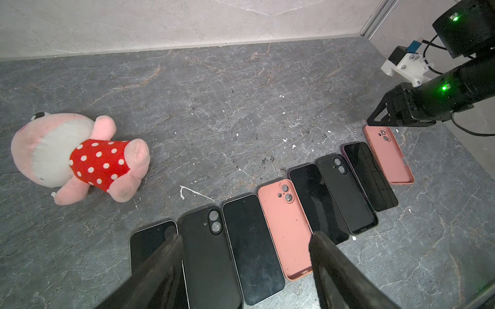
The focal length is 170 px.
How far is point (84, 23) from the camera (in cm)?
41.3
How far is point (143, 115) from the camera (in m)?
0.38
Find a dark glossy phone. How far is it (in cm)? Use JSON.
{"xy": [260, 273], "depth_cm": 27.9}
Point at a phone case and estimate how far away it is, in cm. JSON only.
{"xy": [287, 222], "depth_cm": 32.0}
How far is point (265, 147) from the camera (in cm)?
38.8
